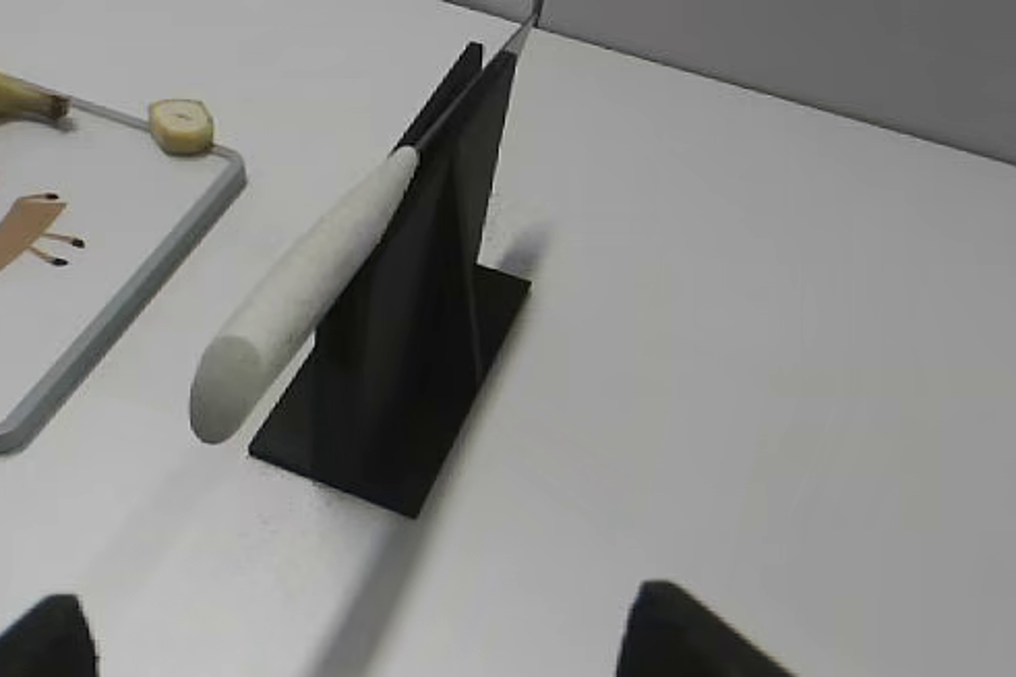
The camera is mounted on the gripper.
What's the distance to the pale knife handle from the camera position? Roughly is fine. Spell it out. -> two hundred seventy-eight millimetres
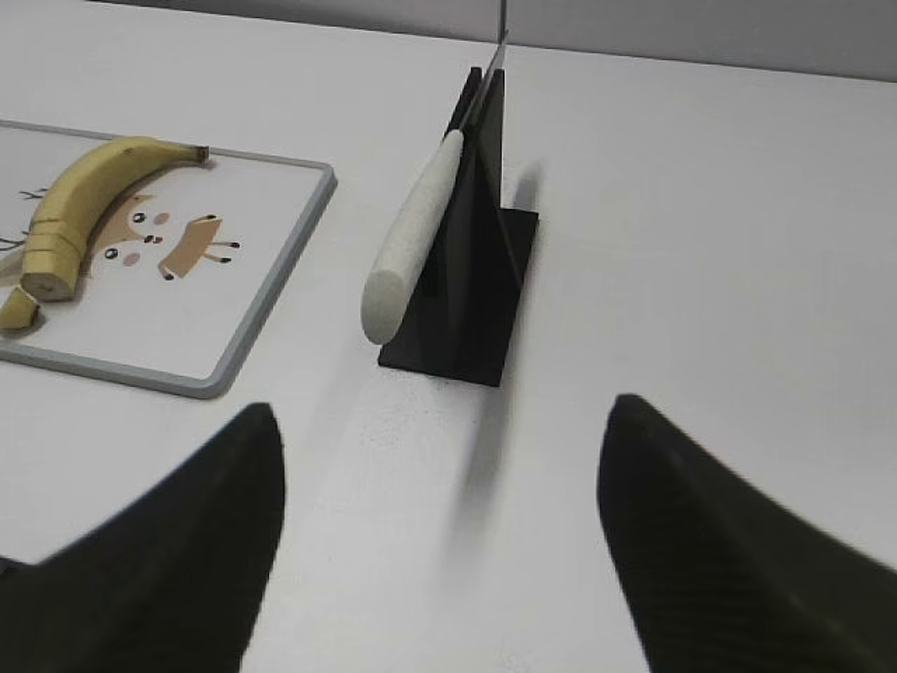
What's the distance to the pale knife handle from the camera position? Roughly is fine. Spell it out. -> two hundred seventy-nine millimetres
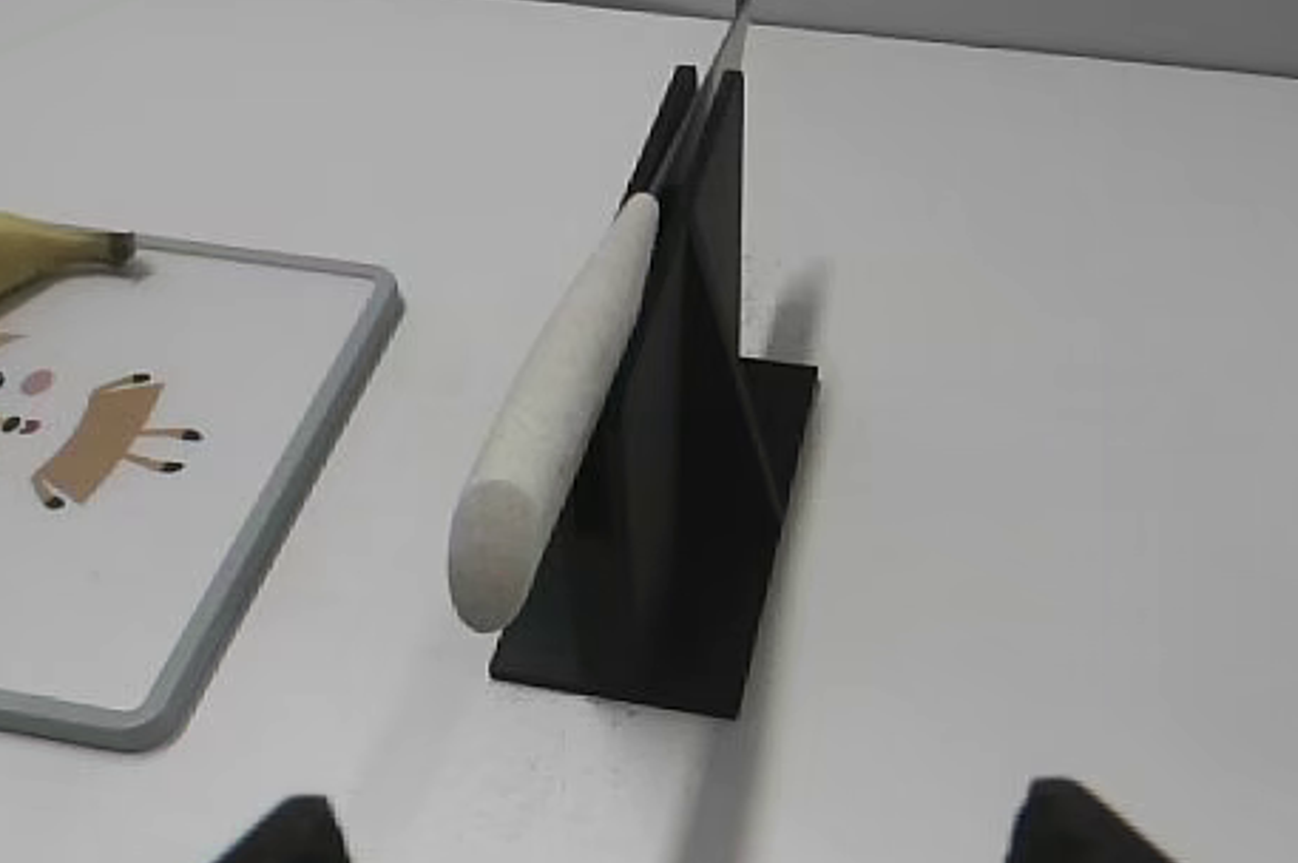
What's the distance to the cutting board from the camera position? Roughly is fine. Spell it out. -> four hundred eighty-three millimetres
